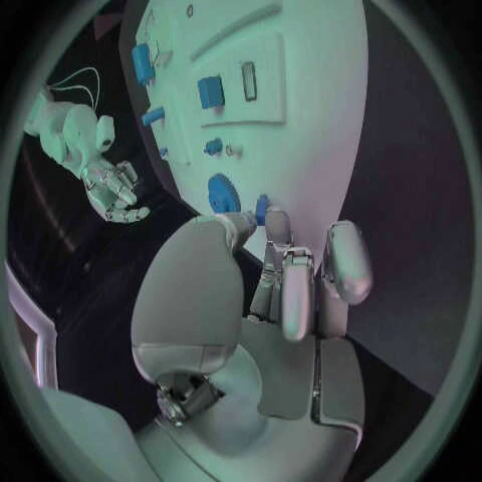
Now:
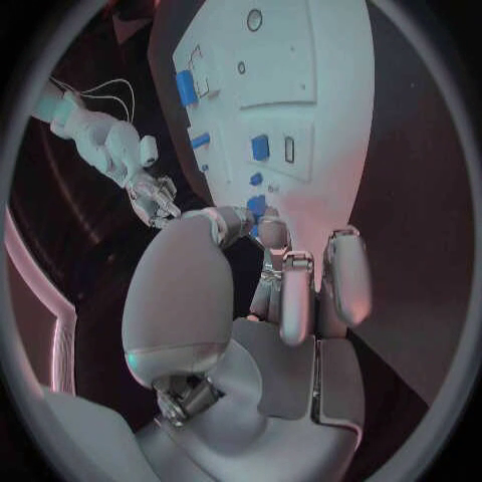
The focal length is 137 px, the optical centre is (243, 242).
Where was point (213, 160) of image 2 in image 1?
[171, 139]
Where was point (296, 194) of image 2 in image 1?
[266, 151]
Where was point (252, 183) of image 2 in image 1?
[208, 151]
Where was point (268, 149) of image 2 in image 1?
[222, 93]
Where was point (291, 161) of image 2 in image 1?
[254, 97]
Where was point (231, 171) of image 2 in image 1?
[189, 146]
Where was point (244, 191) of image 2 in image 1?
[206, 170]
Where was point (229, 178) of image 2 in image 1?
[188, 157]
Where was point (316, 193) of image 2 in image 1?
[294, 140]
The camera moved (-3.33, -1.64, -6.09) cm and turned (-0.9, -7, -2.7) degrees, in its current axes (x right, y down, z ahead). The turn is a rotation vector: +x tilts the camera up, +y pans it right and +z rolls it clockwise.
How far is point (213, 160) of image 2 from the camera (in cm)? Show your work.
Match in image 1: (171, 139)
Lens distortion: too large to triangulate
Depth ~ 28.2 cm
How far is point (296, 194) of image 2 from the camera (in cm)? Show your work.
Match in image 1: (266, 151)
Lens distortion: too large to triangulate
Depth ~ 17.1 cm
